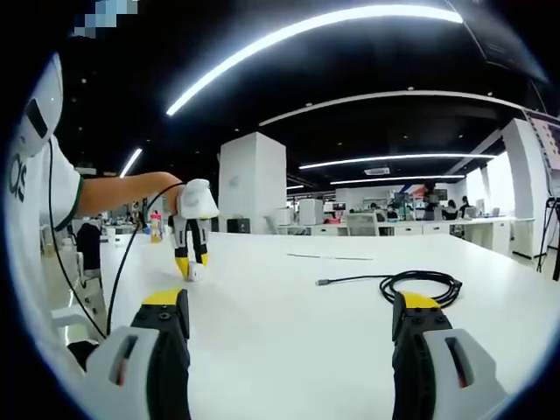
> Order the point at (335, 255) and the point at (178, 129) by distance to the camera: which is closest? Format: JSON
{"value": "point at (335, 255)"}
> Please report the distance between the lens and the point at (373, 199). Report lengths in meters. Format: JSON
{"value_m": 5.28}
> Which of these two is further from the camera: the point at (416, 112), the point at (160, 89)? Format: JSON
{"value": "point at (416, 112)"}
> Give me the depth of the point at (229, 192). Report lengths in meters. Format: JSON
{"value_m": 3.63}
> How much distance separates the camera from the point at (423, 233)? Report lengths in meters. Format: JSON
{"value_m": 1.94}
